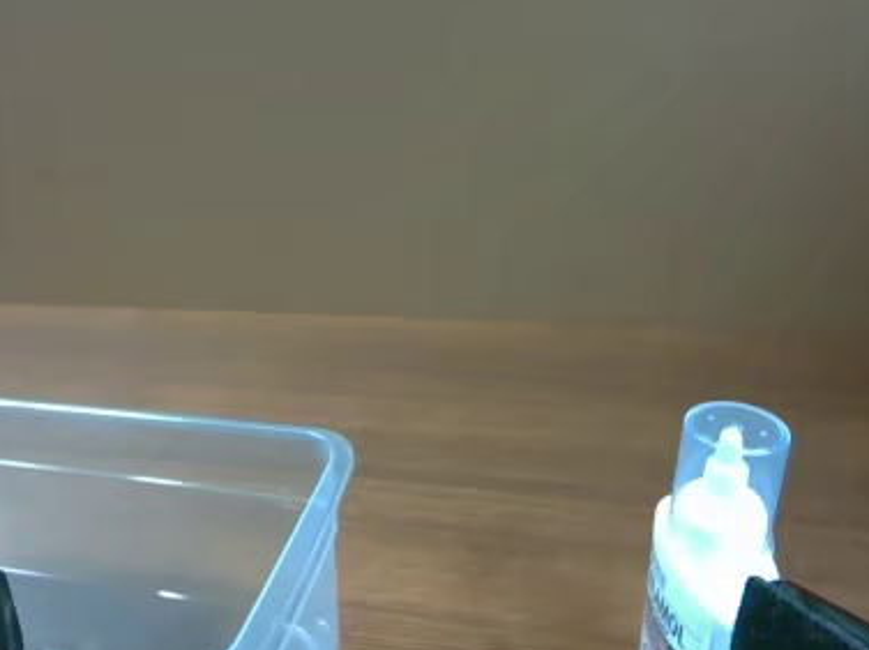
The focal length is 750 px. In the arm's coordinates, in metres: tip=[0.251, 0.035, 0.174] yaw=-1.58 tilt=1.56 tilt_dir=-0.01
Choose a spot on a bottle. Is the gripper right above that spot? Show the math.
Bottle: at (718, 510)
Going straight down, the gripper lands: below the picture
Gap right in the picture ≈ 0.093 m
Gap up in the picture ≈ 0.110 m
Picture right, in the arm's axes = (cos(yaw), sin(yaw)) = (cos(-1.58), sin(-1.58)) = (-0.009, -1.000)
Picture up, in the arm's axes = (-sin(yaw), cos(yaw)) = (1.000, -0.009)
Move = gap right × picture right + gap up × picture up = 0.093 × (-0.009, -1.000) + 0.110 × (1.000, -0.009) = (0.109, -0.094) m
Goal = tip + move = (0.251, 0.035) + (0.109, -0.094) = (0.360, -0.059) m
Distance to move = √(0.109² + (-0.094)²) = 0.144 m
Lined up (within 0.02 m)? 0.144 ≥ 0.02, so no
